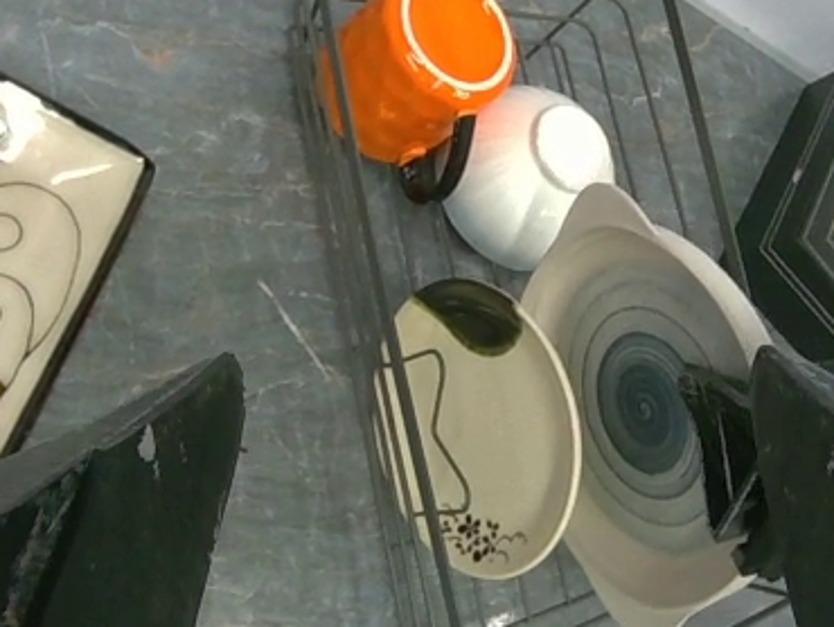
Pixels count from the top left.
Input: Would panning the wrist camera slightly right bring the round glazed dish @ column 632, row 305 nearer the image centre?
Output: yes
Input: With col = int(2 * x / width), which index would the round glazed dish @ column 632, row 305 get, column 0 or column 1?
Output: column 1
